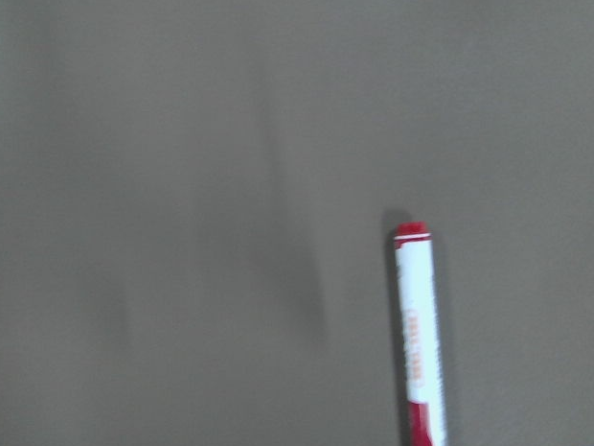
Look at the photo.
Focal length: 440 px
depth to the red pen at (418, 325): 19.7 cm
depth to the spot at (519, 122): 21.0 cm
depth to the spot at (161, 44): 20.6 cm
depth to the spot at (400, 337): 20.7 cm
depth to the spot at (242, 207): 20.6 cm
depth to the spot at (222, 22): 20.7 cm
